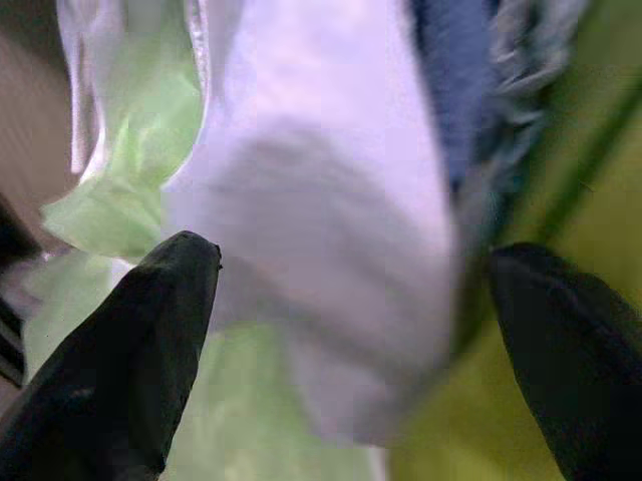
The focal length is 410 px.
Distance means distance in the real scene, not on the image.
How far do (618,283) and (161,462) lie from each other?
97 mm

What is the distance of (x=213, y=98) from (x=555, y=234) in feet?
0.387

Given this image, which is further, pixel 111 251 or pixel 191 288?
pixel 111 251

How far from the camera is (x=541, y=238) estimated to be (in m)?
0.100

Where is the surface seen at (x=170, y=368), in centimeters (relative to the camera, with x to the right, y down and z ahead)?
(-2.7, 2.4, 7.2)

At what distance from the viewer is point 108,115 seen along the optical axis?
18.9 cm

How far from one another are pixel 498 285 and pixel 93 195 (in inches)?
8.09

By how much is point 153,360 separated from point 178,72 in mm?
139

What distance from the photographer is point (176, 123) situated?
0.176 m

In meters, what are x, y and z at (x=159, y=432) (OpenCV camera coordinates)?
(-0.028, 0.034, 0.070)

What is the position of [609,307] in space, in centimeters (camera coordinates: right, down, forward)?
(4.9, 1.2, 6.8)

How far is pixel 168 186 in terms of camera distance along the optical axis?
170 mm

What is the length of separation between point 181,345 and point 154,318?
1.3cm

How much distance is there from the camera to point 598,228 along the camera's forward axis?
0.293 ft

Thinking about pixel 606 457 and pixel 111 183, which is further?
pixel 111 183

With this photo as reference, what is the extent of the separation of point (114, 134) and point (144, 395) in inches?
6.49

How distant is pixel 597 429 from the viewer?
0.066 meters

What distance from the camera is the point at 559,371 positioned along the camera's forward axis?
2.93 inches

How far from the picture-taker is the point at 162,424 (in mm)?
70

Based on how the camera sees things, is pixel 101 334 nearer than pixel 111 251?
Yes

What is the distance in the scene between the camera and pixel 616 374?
60 millimetres
